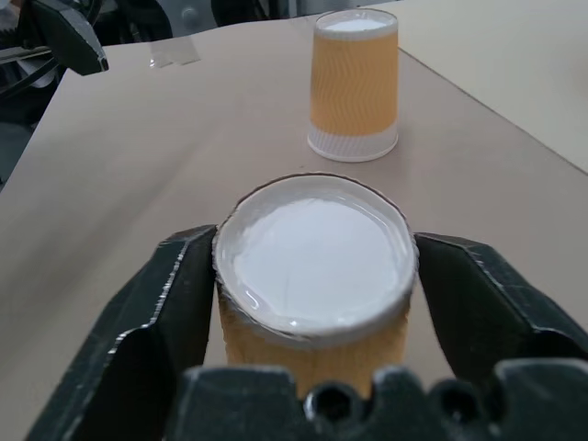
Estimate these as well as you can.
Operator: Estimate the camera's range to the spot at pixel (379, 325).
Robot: 3.1 inches.
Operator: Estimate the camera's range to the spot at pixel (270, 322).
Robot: 3.1 inches.
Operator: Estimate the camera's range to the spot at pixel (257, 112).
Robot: 13.3 inches.
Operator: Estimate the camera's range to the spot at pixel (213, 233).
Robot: 4.0 inches.
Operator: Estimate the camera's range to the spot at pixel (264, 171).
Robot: 10.6 inches.
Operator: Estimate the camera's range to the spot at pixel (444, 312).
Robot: 3.6 inches.
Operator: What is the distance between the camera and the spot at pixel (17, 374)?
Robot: 6.2 inches.
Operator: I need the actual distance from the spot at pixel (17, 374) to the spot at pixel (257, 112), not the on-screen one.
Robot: 10.3 inches.
